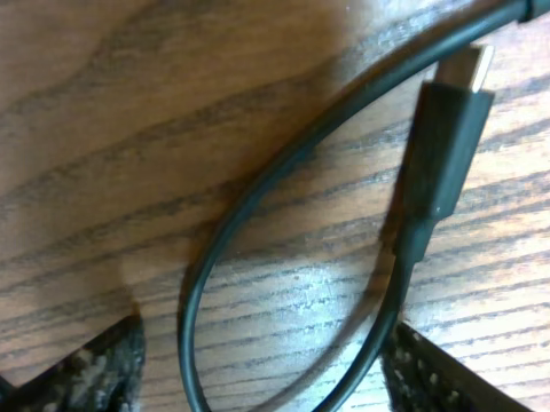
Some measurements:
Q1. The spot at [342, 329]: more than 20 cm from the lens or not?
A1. no

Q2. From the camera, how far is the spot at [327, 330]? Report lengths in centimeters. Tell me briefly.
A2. From where the picture was taken, the spot at [327, 330] is about 9.5 cm away.

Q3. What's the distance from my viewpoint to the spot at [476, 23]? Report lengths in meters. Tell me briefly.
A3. The spot at [476, 23] is at a depth of 0.064 m.

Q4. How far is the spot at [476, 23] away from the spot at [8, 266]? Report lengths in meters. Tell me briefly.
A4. distance from the spot at [476, 23] to the spot at [8, 266] is roughly 0.111 m

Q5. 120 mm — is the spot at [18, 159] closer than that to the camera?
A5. yes

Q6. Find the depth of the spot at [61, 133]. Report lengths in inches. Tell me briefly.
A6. The estimated depth of the spot at [61, 133] from the camera is 2.9 in.

